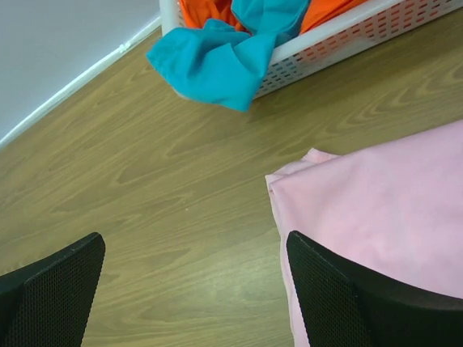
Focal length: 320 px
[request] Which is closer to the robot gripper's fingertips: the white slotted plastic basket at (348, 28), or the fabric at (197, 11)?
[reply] white slotted plastic basket
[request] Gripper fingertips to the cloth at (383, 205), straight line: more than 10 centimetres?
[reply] Yes.
